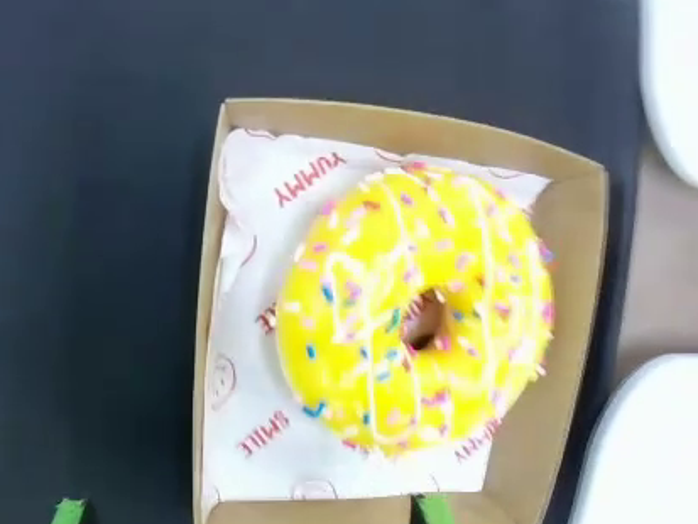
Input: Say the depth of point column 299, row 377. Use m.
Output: ~0.176 m.
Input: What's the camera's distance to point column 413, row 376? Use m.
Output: ~0.181 m.
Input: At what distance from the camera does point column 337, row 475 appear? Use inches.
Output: ~8.4 in.
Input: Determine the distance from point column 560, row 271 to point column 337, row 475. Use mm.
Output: ~110 mm.
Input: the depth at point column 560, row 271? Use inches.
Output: ~8.4 in.
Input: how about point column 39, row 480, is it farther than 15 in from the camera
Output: No.
